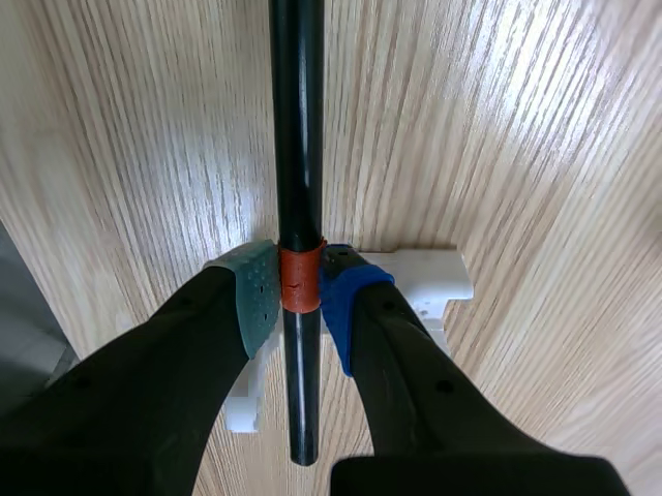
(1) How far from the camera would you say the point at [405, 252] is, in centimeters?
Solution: 15.6cm.
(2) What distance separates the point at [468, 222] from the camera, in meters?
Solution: 0.153m.
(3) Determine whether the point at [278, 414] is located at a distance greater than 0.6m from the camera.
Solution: No.
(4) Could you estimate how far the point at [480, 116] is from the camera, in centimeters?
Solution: 12.6cm.
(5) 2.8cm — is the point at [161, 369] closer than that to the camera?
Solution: No.
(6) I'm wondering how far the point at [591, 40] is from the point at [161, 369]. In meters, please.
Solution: 0.135m.
